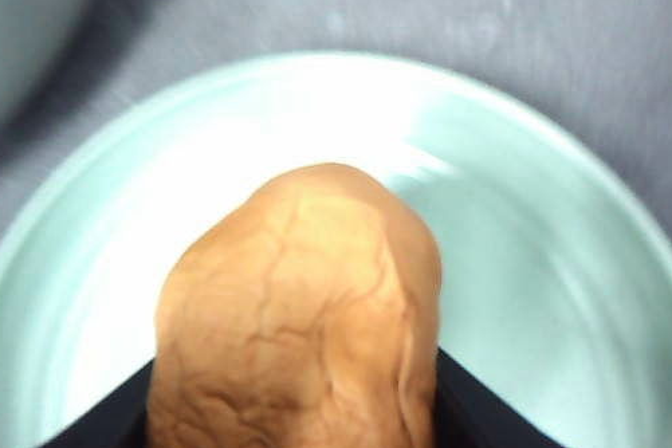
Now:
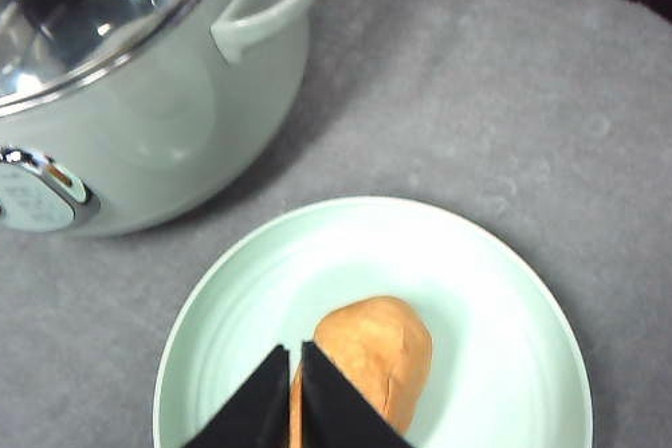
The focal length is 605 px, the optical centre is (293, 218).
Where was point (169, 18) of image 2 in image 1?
out of view
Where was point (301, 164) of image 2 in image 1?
[150, 34]
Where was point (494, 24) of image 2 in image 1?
out of view
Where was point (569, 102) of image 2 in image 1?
out of view
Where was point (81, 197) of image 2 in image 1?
out of view
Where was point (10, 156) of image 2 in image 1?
out of view
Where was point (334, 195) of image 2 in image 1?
[211, 73]
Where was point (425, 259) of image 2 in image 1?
[375, 152]
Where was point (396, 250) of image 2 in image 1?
[322, 146]
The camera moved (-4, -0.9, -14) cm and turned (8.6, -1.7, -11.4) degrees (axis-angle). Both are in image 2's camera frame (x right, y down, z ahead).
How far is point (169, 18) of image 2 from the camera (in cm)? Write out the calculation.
In image 1: out of view, so can't triangulate
Depth by eye ≈ 25.8 cm
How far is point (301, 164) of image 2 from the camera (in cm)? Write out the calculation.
In image 1: (150, 34)
Lens distortion: small
Corrected for the turn = (150, 34) rotated by (-8.6, 1.7, 11.4) degrees = (202, 108)
Shift in x = 202 - 301 = -99 px
Pixels from centre = 202 - 293 = -91 px
Depth = (focal length * move right - pixels from centre * move ahead) / shift = (605 * (-4) - (-91) * (-14)) / (-99) = (-2420 - 1274) / (-99) = -3694 / (-99) = 37.3 cm
